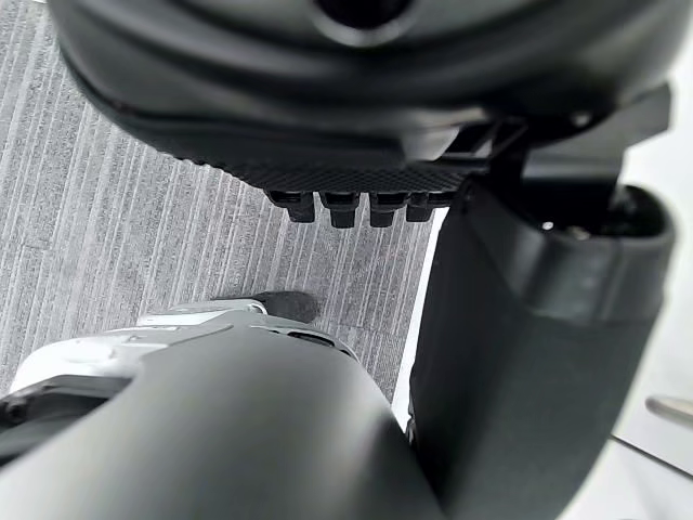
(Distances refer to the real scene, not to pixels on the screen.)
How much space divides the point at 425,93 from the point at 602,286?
0.03 metres

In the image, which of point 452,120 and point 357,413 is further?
point 357,413

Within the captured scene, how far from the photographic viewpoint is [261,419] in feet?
0.22

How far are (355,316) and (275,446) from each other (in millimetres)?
535

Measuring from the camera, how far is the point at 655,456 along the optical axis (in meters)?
0.21

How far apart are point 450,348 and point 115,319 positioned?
0.63 metres

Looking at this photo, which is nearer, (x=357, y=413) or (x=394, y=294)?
(x=357, y=413)

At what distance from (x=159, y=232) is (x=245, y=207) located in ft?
0.46

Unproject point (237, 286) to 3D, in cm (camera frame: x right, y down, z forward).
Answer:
(-21.3, 1.9, 54.9)

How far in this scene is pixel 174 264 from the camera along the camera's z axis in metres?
0.53

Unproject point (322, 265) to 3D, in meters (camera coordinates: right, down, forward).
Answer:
(-0.072, -0.017, 0.575)

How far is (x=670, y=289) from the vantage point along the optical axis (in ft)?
0.75

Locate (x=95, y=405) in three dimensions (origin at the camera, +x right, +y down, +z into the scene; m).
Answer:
(-0.061, 0.030, 0.073)

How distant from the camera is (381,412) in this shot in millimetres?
79

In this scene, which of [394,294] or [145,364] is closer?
[145,364]

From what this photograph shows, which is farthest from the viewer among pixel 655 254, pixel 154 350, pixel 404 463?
pixel 154 350

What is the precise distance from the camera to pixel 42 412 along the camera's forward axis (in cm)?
7.2

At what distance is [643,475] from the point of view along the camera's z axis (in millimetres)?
211

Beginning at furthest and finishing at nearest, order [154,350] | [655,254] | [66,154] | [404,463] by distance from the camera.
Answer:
1. [66,154]
2. [154,350]
3. [404,463]
4. [655,254]

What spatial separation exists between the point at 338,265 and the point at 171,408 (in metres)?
0.52

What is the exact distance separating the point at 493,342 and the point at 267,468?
1.75 inches

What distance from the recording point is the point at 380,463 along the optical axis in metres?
0.06

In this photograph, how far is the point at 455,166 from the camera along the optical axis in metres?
0.07
